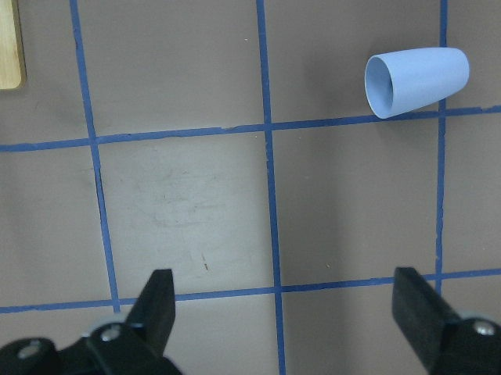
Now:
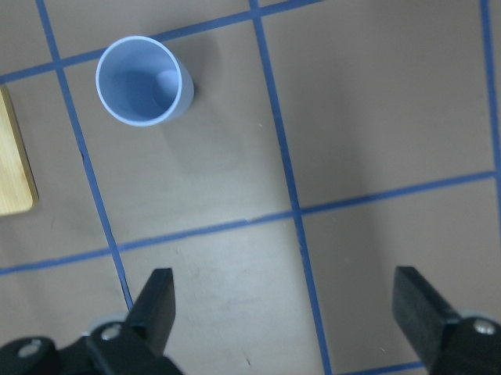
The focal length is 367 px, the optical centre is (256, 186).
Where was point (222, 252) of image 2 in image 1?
[195, 156]
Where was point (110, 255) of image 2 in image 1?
[89, 147]
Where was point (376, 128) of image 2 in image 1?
[347, 59]
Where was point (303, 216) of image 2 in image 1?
[273, 131]
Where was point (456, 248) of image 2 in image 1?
[403, 178]
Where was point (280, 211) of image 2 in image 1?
[253, 123]
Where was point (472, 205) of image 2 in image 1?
[420, 140]
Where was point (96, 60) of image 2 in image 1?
out of view
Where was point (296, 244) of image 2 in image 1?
[264, 156]
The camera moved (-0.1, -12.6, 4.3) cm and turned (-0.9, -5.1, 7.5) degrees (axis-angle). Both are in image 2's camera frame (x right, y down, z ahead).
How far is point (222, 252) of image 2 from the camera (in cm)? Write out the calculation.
Match in image 1: (195, 156)
Lens distortion: small
With the camera's turn undone = (195, 156) rotated by (0.9, 5.1, -7.5) degrees = (224, 157)
Shift in y = 157 - 252 = -95 px
Pixels from centre = 157 - 186 = -29 px
Depth = (focal length * move down - pixels from centre * move ahead) / shift = (367 * (-12.6) - (-29) * 4.3) / (-95) = (-4624.2 - (-124.7)) / (-95) = -4499.5 / (-95) = 47.4 cm
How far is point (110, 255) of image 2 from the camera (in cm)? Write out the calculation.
Match in image 1: (89, 147)
Lens distortion: small
With the camera's turn undone = (89, 147) rotated by (0.9, 5.1, -7.5) degrees = (123, 162)
Shift in y = 162 - 255 = -93 px
Pixels from centre = 162 - 186 = -24 px
Depth = (focal length * move down - pixels from centre * move ahead) / shift = (367 * (-12.6) - (-24) * 4.3) / (-93) = (-4624.2 - (-103.2)) / (-93) = -4521 / (-93) = 48.6 cm
